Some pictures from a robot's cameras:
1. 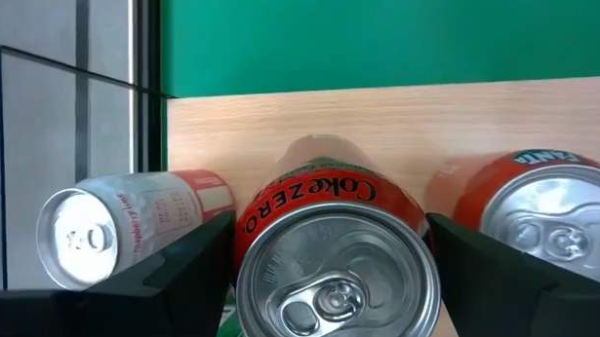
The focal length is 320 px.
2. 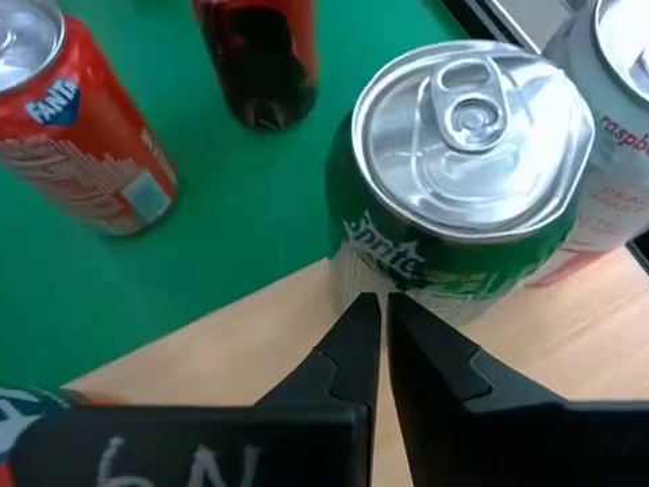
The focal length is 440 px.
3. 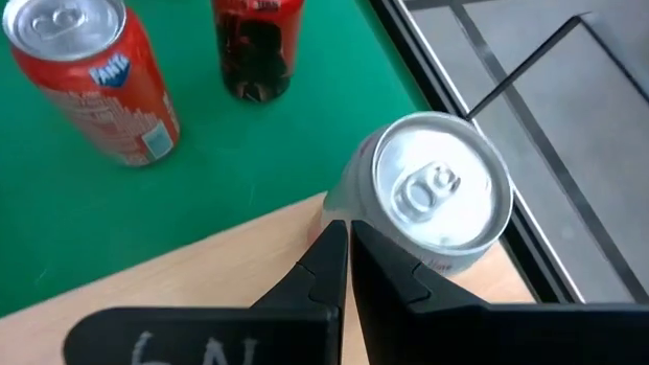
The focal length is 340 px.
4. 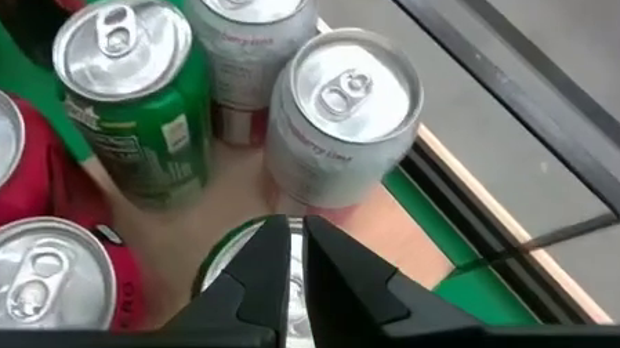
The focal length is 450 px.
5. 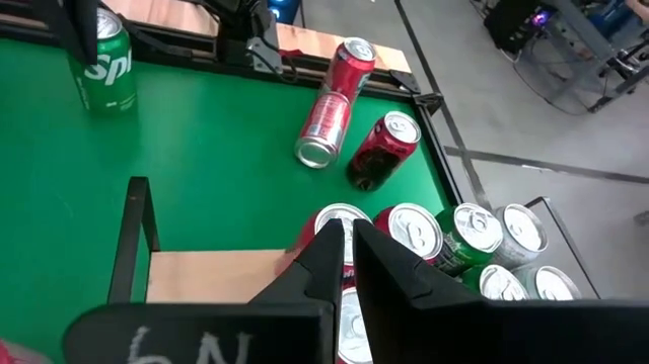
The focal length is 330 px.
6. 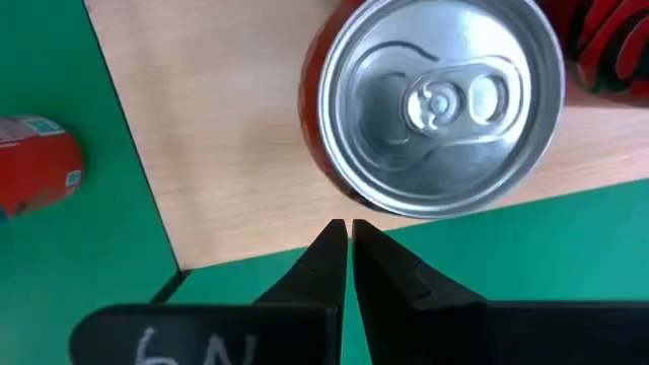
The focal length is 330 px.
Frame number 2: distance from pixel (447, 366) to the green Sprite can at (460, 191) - 4 cm
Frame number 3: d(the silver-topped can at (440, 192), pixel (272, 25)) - 17 cm
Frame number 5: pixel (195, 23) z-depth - 59 cm
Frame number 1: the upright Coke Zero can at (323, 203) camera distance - 8 cm
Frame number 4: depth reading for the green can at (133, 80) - 17 cm
